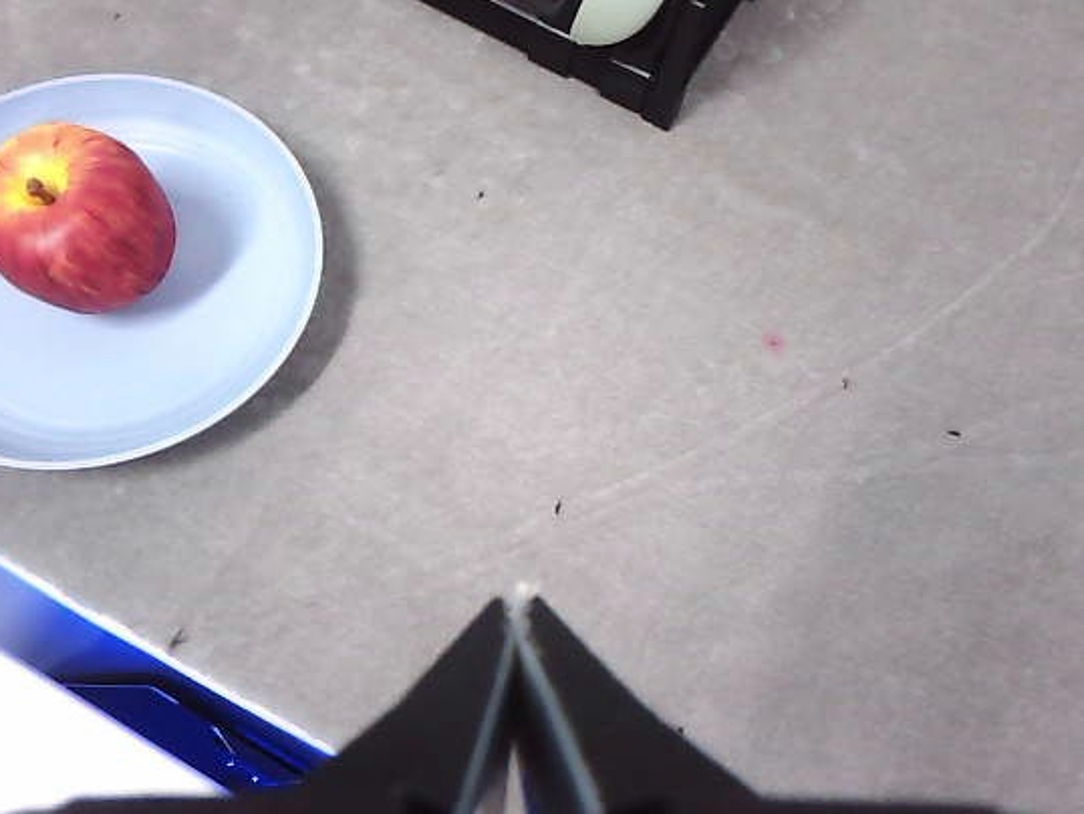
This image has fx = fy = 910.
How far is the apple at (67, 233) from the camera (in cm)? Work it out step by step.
True span: about 6.9 cm
Edges: (36, 296), (115, 140)
Span in the image = sqrt((115 - 36)^2 + (296 - 140)^2) = 175 px
Depth = focal length * true span / span in the image = 910 * 6.9 / 175 = 35.9 cm
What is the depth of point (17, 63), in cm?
46.1
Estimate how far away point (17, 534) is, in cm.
37.3
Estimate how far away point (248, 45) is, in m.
0.47
